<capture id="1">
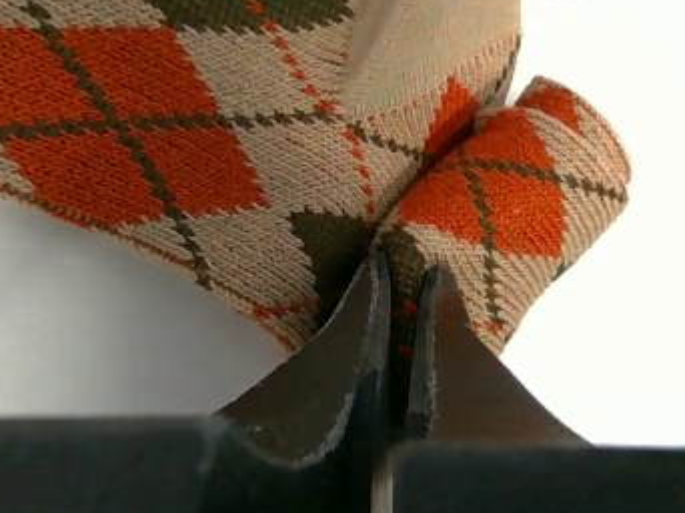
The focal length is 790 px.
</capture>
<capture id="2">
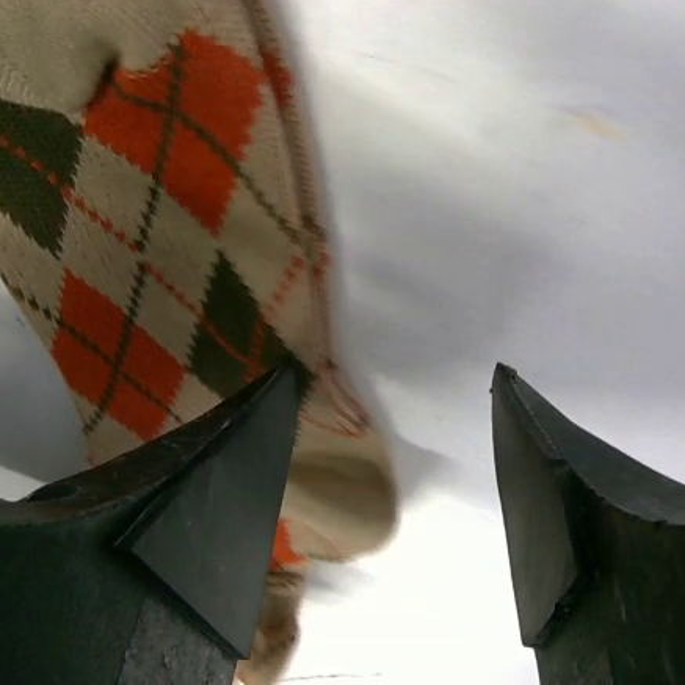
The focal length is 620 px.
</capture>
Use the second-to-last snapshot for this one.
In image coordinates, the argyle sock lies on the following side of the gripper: left.
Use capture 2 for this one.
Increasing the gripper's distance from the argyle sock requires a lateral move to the right.
